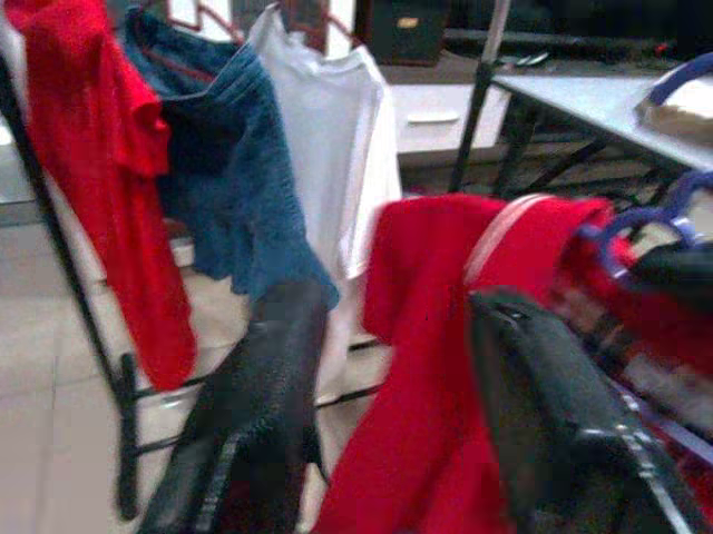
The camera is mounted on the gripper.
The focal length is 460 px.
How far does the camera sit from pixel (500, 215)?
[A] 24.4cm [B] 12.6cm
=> A
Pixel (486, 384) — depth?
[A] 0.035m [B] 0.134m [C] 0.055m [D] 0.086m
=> D
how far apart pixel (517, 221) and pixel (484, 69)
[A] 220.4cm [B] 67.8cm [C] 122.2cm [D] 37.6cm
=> B
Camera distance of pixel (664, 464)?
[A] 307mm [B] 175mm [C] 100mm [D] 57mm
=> D
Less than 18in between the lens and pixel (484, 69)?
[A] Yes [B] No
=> B
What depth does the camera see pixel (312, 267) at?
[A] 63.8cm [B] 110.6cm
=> A
